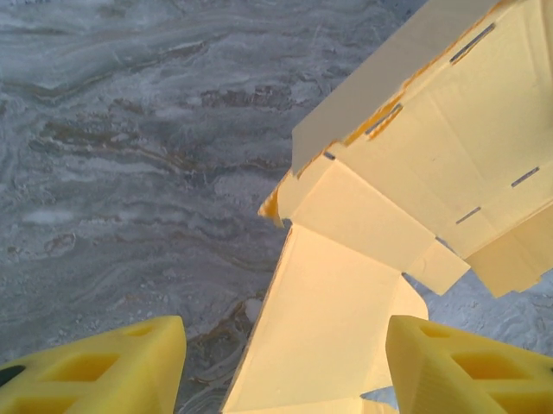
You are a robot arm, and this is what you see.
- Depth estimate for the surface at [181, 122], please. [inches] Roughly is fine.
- 14 inches
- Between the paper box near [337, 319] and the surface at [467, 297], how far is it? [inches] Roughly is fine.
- 9 inches
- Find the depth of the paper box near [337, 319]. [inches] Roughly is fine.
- 9 inches
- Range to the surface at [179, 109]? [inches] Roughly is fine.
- 14 inches
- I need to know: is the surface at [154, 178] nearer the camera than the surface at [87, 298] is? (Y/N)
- N
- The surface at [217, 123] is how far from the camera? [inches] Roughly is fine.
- 15 inches
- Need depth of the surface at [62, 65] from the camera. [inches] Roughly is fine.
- 13 inches
